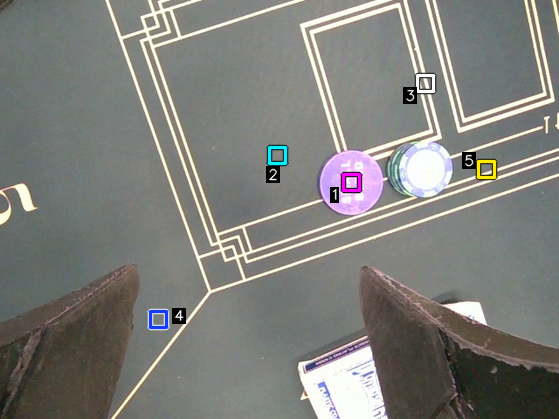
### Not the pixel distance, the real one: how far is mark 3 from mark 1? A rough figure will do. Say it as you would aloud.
Ninety millimetres.

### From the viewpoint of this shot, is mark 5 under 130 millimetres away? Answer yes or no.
No.

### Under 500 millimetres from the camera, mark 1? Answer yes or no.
Yes.

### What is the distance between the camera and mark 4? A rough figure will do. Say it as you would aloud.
Two hundred seventy-nine millimetres.

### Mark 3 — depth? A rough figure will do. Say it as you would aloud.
Two hundred seventy-seven millimetres.

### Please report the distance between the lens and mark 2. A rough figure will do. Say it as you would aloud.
Two hundred seventy-three millimetres.

